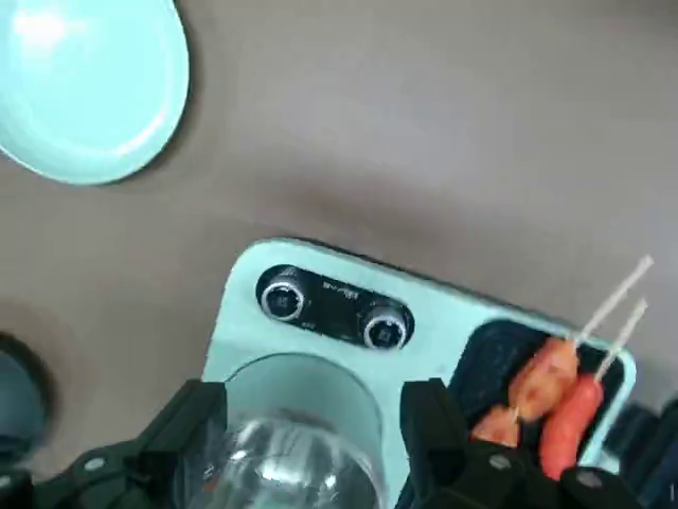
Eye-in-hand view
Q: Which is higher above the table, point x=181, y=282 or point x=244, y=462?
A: point x=244, y=462
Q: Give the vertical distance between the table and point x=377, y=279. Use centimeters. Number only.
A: 5.5
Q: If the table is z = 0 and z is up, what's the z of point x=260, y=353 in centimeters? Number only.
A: 5.5
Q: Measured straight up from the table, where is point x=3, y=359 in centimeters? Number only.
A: 1.7
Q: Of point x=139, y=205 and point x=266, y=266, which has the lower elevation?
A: point x=139, y=205
